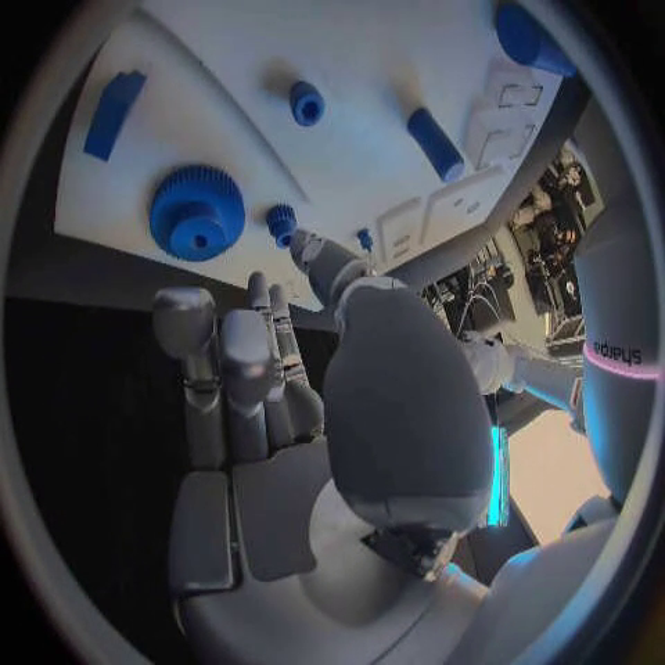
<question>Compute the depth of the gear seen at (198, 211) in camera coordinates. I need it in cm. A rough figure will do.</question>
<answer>8 centimetres</answer>
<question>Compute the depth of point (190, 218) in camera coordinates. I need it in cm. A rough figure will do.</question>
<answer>8 centimetres</answer>
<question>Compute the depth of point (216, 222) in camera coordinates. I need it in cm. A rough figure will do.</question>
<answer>9 centimetres</answer>
